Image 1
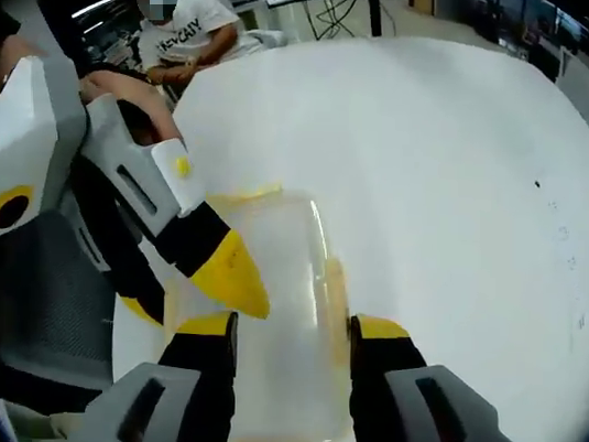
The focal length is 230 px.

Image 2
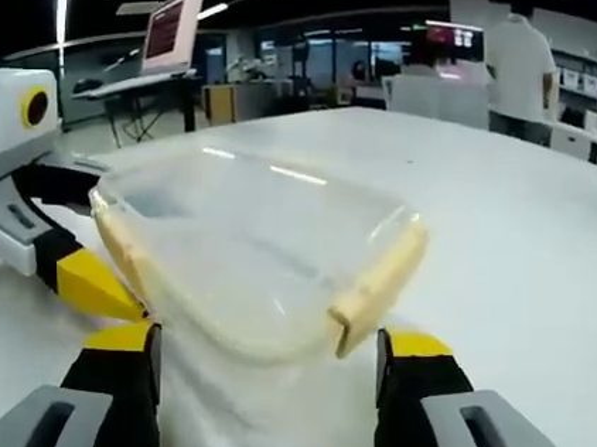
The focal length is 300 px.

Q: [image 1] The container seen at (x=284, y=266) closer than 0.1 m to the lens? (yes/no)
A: No.
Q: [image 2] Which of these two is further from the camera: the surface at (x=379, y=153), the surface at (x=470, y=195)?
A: The surface at (x=379, y=153).
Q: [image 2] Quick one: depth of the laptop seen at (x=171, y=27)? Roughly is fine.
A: 0.64 m.
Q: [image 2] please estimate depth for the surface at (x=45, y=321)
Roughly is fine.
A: 0.14 m.
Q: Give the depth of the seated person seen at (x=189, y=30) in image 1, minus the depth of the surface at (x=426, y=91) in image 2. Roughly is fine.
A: -0.58 m.
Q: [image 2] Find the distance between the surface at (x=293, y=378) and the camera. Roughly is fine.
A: 0.13 m.
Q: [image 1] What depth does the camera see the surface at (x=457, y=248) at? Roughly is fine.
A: 0.19 m.
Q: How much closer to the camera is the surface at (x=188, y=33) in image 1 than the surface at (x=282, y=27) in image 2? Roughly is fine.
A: 4.13 m.
